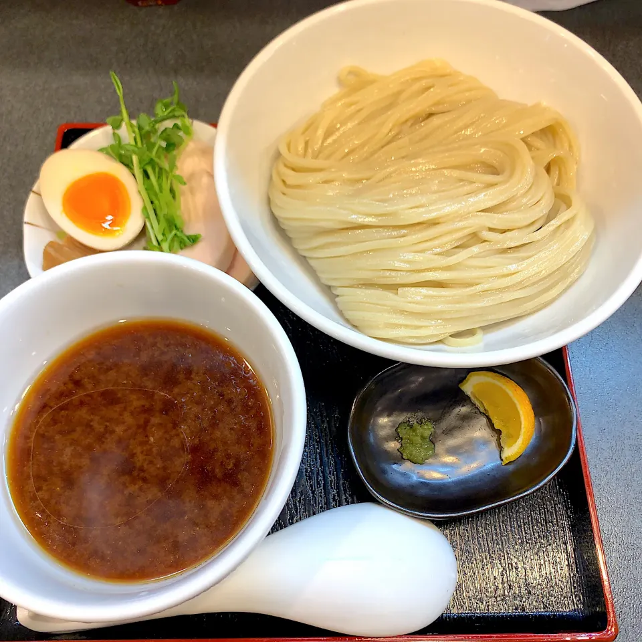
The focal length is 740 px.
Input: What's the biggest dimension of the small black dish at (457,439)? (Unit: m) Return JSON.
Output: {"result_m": 0.094}
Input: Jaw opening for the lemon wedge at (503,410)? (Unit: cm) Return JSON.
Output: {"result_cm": 1.8}
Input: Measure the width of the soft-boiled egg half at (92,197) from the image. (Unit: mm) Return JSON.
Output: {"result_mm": 42}
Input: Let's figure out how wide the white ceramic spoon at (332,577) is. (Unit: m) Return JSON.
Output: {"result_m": 0.045}
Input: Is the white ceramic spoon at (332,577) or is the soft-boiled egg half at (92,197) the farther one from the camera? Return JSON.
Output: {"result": "soft-boiled egg half"}
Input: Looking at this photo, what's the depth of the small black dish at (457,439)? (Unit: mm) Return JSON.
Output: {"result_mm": 313}
